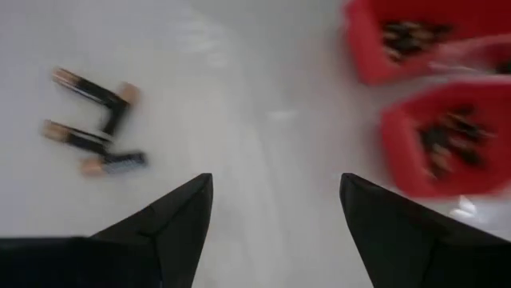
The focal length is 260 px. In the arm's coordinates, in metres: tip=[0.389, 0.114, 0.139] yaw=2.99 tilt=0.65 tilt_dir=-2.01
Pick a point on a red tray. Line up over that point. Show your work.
Red tray: pixel (493, 106)
Spot straight below the gripper: (234, 199)
Error right in the image: about 0.366 m
Error up in the image: about 0.131 m
Image right, in the arm's axes = (cos(yaw), sin(yaw)) = (cos(2.99), sin(2.99)) = (-0.989, 0.151)
Image up, in the arm's axes = (-sin(yaw), cos(yaw)) = (-0.151, -0.989)
Move = error right * image right + error up * image up = 0.366 * (-0.989, 0.151) + 0.131 * (-0.151, -0.989) = (-0.382, -0.074) m
Target = tip + move = (0.389, 0.114) + (-0.382, -0.074) = (0.007, 0.040) m
Distance to move = sqrt((-0.382)^2 + (-0.074)^2) = 0.389 m
Lined up to begin with (within 0.02 m)? 0.389 >= 0.02, so no
